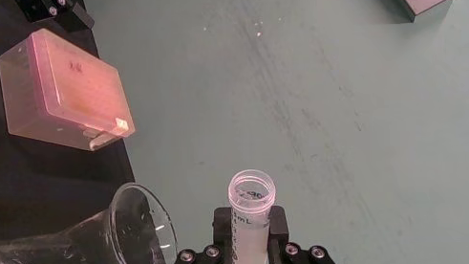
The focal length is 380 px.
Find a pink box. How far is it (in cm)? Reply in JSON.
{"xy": [63, 95], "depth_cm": 31.6}
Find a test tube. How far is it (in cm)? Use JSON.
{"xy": [252, 189], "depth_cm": 15.0}
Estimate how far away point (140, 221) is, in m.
0.164
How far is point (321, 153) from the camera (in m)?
0.740
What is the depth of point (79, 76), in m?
0.352
